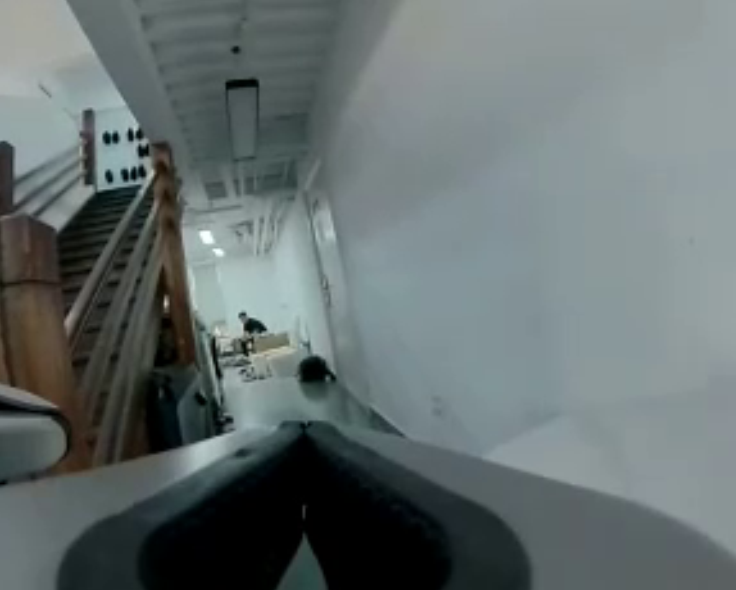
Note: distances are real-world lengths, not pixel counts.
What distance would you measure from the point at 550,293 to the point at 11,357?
4.258ft

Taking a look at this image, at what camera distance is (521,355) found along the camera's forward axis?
118.1cm

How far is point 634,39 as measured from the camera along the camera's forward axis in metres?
0.577

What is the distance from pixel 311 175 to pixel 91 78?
376.9 cm

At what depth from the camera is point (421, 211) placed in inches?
63.91

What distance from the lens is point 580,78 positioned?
72.8 cm

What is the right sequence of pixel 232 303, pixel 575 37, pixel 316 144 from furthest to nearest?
pixel 232 303 → pixel 316 144 → pixel 575 37

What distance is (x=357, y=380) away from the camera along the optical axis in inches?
136.18

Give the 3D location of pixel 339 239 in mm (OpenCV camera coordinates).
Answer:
(-216, -430, 3016)

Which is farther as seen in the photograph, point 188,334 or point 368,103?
point 188,334

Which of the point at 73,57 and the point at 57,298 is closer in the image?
the point at 57,298

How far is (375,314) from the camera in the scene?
8.375ft

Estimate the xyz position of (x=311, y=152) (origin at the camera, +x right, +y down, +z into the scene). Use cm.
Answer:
(-49.6, -129.6, 334.3)

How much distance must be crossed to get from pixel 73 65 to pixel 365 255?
468.0 centimetres

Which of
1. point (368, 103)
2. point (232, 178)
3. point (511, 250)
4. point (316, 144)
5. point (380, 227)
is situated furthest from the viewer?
point (232, 178)

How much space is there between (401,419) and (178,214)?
223.3 cm

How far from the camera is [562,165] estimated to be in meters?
0.859

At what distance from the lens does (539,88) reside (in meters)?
0.844

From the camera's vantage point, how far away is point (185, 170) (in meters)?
3.486

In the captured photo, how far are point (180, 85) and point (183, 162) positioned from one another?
1159 mm

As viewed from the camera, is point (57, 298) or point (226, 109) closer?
point (57, 298)

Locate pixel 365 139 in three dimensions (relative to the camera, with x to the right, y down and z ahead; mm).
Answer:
(2, -857, 2045)

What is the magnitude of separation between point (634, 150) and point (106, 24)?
208.9 centimetres
